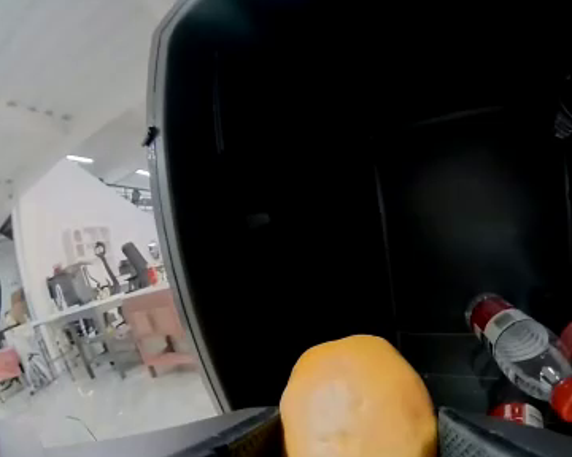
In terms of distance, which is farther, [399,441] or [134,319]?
[134,319]

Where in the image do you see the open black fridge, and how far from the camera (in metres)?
(480, 121), 0.274 metres

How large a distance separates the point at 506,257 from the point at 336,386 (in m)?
0.341

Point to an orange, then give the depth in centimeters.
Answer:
[356,430], 5.6 centimeters

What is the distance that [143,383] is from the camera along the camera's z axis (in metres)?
1.907

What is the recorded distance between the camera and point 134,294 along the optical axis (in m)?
2.000

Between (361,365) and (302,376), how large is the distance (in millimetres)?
25

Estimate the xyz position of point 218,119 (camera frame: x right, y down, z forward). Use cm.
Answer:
(-5.6, -8.7, 19.8)

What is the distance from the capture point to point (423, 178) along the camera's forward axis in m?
0.335

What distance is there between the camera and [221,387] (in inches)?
6.14

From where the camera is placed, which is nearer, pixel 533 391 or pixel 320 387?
pixel 320 387

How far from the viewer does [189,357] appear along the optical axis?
1.965 metres

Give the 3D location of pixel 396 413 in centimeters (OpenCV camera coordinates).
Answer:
(3.4, 6.1, 5.8)

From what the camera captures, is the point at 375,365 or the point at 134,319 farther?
the point at 134,319

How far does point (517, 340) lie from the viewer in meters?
0.147

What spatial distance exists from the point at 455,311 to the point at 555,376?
21.4cm

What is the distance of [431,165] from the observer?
32.6 cm

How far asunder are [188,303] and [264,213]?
9.6 cm

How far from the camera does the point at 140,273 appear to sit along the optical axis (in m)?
2.540
